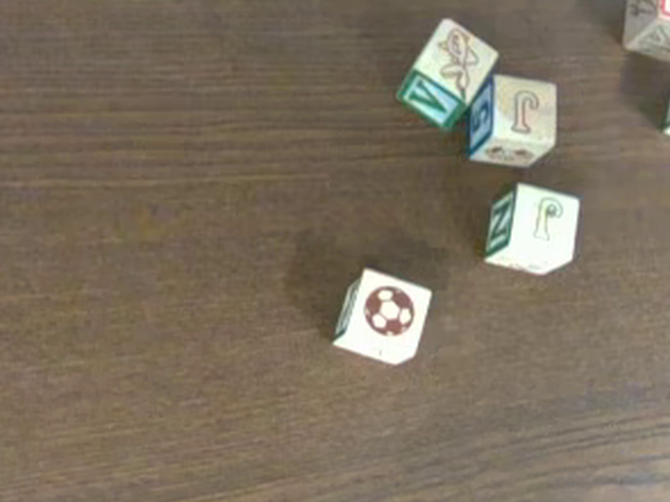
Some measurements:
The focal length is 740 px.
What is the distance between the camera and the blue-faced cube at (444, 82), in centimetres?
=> roughly 32.5 cm
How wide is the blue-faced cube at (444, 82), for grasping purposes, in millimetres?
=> roughly 29 mm
